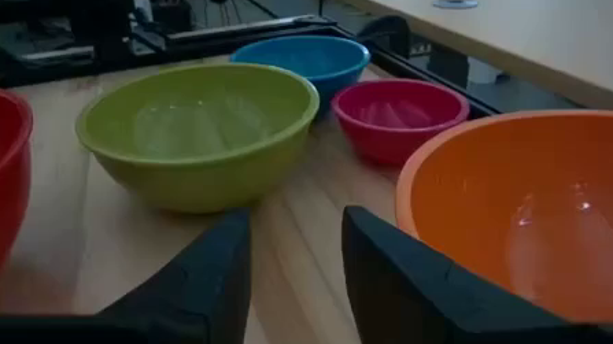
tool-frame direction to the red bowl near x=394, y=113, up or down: down
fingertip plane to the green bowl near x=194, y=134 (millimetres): 314
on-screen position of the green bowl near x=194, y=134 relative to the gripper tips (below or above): above
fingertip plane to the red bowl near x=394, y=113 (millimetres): 324
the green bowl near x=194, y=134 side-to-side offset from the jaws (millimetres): left: 65
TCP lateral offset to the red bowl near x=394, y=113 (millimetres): right: 129
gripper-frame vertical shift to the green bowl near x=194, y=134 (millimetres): down: 83
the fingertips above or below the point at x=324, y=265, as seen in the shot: above
